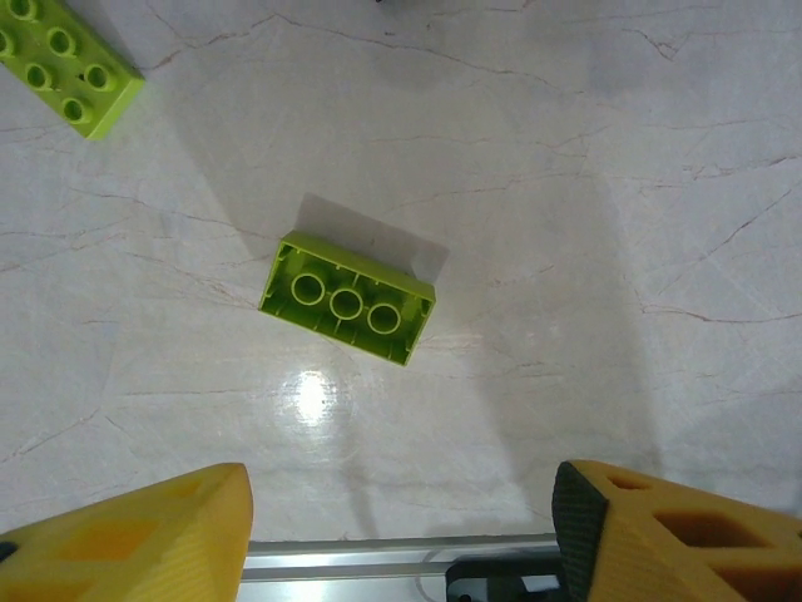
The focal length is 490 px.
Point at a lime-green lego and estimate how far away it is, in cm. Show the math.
Pixel: (52, 49)
Edge pixels: (32, 89), (89, 27)
Apparent span = sqrt((89 - 32)^2 + (89 - 27)^2) = 84 px
Real span ≈ 3.1 cm
Distance from the camera = focal length * real span / apparent span = 490 * 3.1 / 84 = 18.1 cm
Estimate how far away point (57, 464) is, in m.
0.252
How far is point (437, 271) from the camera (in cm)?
21.1
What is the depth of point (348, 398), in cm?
23.3
